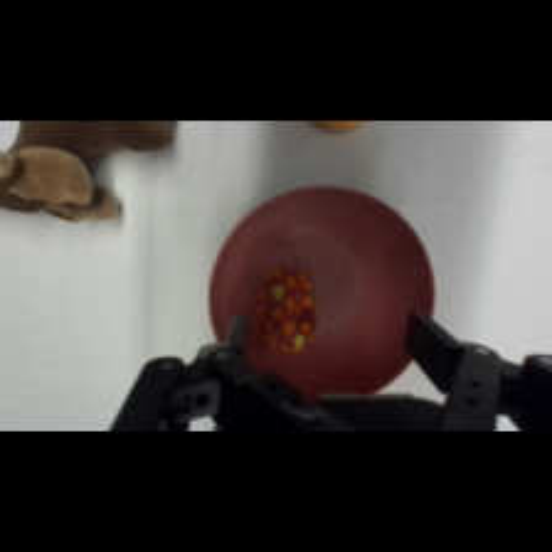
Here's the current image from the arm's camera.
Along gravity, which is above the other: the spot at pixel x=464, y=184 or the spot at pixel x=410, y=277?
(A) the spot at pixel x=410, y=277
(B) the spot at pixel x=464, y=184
(A) the spot at pixel x=410, y=277
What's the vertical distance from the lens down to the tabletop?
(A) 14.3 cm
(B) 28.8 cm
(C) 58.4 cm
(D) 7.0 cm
(B) 28.8 cm
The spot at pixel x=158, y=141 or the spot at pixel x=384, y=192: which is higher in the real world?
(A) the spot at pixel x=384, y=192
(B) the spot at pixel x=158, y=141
(B) the spot at pixel x=158, y=141
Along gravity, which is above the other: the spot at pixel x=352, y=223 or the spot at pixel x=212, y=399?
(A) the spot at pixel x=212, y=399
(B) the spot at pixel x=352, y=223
(A) the spot at pixel x=212, y=399
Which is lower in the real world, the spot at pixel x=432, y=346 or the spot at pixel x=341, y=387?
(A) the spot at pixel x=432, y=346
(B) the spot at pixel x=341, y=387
(B) the spot at pixel x=341, y=387
